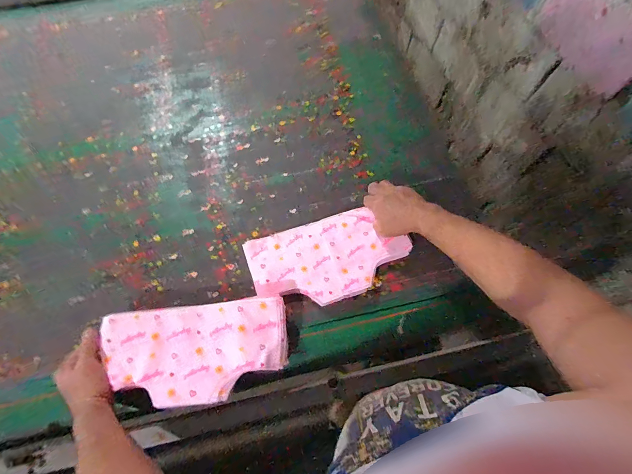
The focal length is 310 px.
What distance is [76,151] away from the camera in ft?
2.48

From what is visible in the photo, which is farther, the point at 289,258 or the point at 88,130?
the point at 88,130

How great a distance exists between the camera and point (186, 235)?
67.9 cm

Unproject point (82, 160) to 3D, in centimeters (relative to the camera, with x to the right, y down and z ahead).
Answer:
(-56.6, -18.6, 74.6)

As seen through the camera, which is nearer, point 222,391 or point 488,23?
point 222,391

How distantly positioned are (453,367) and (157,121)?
87.4 cm

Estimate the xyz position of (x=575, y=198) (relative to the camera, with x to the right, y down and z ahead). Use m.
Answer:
(0.630, -0.094, 0.745)

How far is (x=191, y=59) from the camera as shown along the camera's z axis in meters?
0.87

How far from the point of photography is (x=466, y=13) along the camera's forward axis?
136.4cm

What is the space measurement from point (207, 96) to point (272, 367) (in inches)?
27.81

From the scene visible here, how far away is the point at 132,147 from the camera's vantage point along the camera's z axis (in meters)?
0.76

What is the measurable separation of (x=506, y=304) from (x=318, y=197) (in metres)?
0.42

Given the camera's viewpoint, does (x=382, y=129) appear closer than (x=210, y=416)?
No

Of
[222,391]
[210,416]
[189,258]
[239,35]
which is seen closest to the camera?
[222,391]

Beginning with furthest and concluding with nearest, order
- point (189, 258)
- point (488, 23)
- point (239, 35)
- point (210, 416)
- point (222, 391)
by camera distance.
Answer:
point (488, 23) > point (239, 35) > point (189, 258) > point (210, 416) > point (222, 391)

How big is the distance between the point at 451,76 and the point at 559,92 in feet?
1.92

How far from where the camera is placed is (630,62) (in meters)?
0.88

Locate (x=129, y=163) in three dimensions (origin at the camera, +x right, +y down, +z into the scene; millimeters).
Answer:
(-451, -178, 742)

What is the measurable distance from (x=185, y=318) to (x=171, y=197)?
0.30m

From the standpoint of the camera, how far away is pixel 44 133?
77.4 cm

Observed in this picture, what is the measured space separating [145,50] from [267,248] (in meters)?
0.70

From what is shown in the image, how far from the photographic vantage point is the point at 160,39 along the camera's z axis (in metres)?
0.90

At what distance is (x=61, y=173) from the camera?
2.389ft
